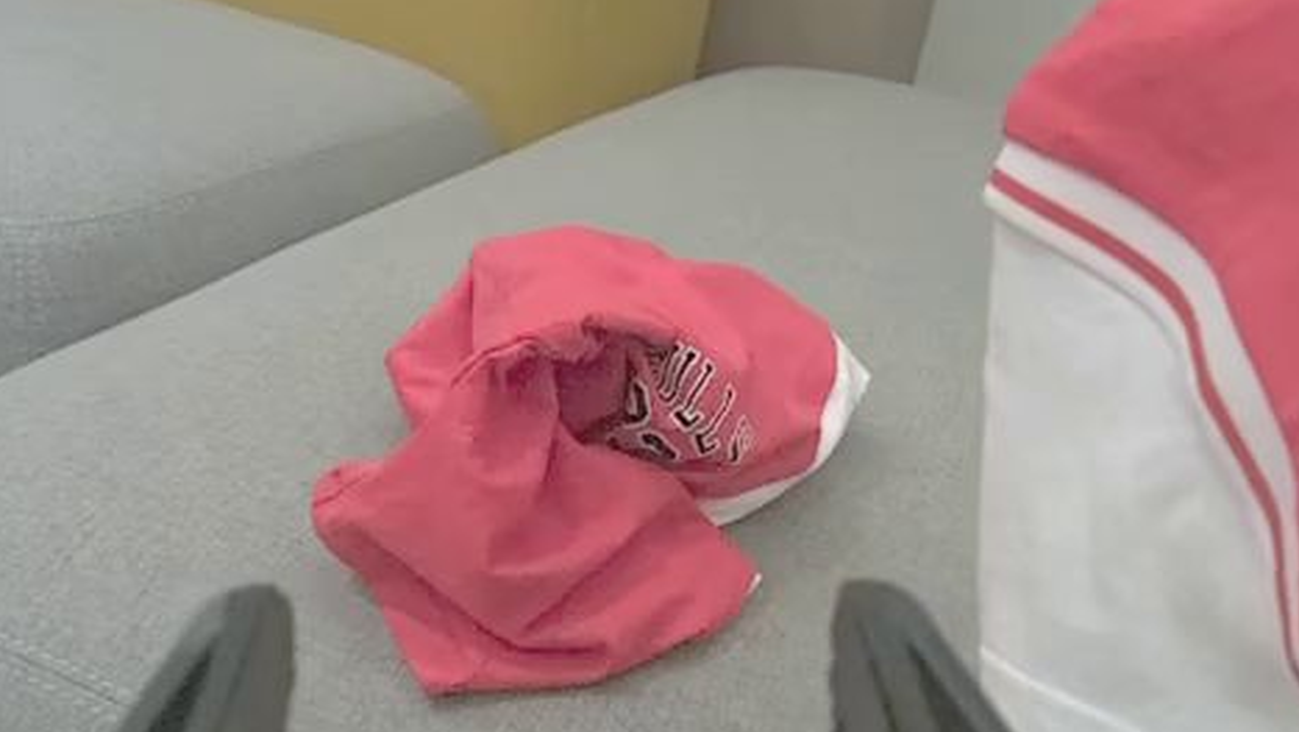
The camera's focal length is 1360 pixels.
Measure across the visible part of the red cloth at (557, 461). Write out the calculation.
Real size ~ 15.1 cm
Opposite edges: (387, 362), (755, 577)
Size in the image = sqrt((755 - 387)**2 + (577 - 362)**2) = 426 px
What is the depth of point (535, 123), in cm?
119.9
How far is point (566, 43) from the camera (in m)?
1.180
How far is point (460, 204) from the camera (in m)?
0.795
